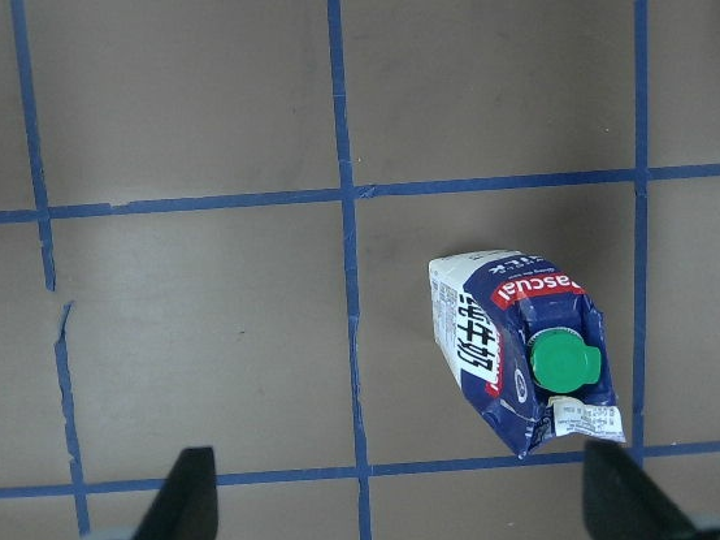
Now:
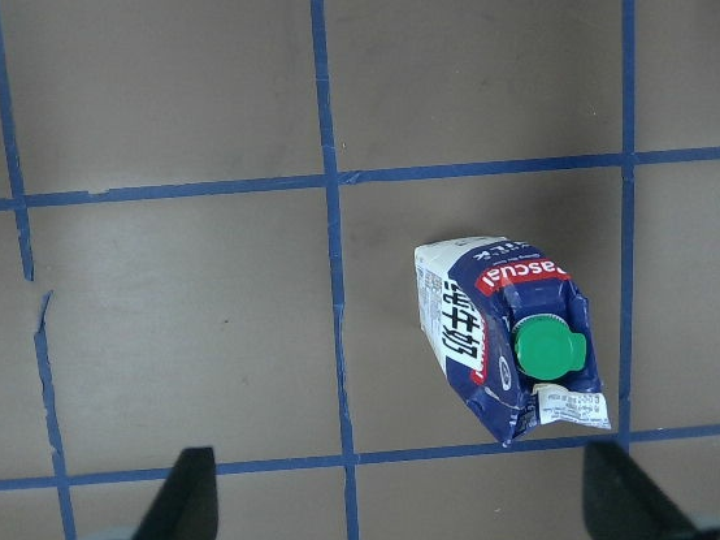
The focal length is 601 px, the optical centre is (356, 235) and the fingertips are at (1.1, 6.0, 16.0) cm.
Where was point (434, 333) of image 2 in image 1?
[449, 346]
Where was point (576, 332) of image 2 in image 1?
[591, 346]
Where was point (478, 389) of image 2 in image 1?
[494, 401]
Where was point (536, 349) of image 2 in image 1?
[551, 362]
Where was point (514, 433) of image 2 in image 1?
[529, 446]
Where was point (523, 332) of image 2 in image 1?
[538, 345]
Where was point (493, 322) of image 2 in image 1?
[508, 334]
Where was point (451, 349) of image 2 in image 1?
[466, 361]
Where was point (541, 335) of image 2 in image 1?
[556, 348]
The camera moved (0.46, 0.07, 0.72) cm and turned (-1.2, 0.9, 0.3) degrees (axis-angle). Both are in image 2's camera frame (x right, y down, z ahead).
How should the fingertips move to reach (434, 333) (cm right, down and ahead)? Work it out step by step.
Match in image 1: (449, 346)
Lens distortion: small
Corrected for the turn = (449, 346) rotated by (1.2, -0.9, -0.3) degrees = (440, 332)
Parallax in x = 440 - 434 = 6 px, too small to triangulate
Depth by eye ≈ 42.0 cm
Right of the camera = (x - centre x) × depth / focal length = (434 - 356) × 42.0 / 601 = 5.5 cm
Down from the camera = (y - centre y) × depth / focal length = (333 - 235) × 42.0 / 601 = 6.8 cm
From the fingertips = (right, down, depth) - fingertips = (5.5, 6.8, 42.0) - (1.1, 6.0, 16.0) = (4.4, 0.8, 26.0) cm
Between the fingers? no
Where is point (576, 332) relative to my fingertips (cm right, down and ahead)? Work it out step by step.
Match in image 1: (591, 346)
Lens distortion: small
Corrected for the turn = (591, 346) rotated by (1.2, -0.9, -0.3) degrees = (580, 331)
Parallax in x = 580 - 576 = 4 px, too small to triangulate
Depth by eye ≈ 31.0 cm
Right of the camera = (x - centre x) × depth / focal length = (576 - 356) × 31.0 / 601 = 11.3 cm
Down from the camera = (y - centre y) × depth / focal length = (332 - 235) × 31.0 / 601 = 5.0 cm
From the fingertips = (right, down, depth) - fingertips = (11.3, 5.0, 31.0) - (1.1, 6.0, 16.0) = (10.2, -1.0, 15.0) cm
Between the fingers? no
